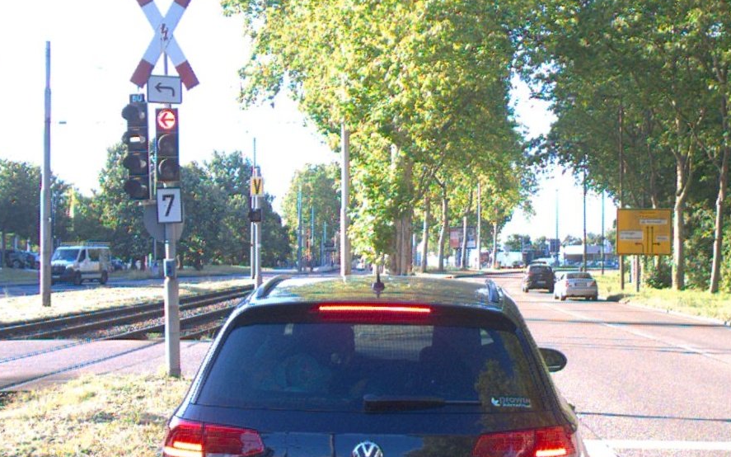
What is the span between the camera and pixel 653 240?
220 feet

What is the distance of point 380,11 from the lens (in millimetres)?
37450

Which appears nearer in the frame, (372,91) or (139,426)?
(139,426)

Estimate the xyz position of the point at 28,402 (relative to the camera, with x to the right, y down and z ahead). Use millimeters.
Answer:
(-3518, 1731, 14086)

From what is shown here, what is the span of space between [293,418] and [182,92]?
36.9 ft

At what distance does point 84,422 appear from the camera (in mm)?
11613

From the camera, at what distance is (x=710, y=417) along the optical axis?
13584 millimetres

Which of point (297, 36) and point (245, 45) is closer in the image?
point (297, 36)

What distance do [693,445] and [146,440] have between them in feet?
15.2

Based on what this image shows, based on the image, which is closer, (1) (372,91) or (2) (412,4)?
(2) (412,4)

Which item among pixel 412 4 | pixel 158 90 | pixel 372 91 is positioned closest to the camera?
pixel 158 90

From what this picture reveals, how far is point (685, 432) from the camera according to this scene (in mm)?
12328

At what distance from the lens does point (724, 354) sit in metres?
24.0

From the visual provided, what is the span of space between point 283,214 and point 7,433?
17.4 metres

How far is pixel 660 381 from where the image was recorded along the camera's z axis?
58.6ft

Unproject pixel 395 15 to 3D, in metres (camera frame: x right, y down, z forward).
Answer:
(0.79, -5.28, 34.73)

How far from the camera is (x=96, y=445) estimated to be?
10019mm

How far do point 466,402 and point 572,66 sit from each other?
66.1 meters

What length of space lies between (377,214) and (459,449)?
36.0 metres

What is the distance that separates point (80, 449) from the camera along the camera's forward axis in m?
9.82

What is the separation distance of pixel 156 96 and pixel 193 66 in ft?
1.92

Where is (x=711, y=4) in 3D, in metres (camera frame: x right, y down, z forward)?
(12.95, -7.98, 49.42)

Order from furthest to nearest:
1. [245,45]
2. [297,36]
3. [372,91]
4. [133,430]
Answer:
[245,45] → [297,36] → [372,91] → [133,430]
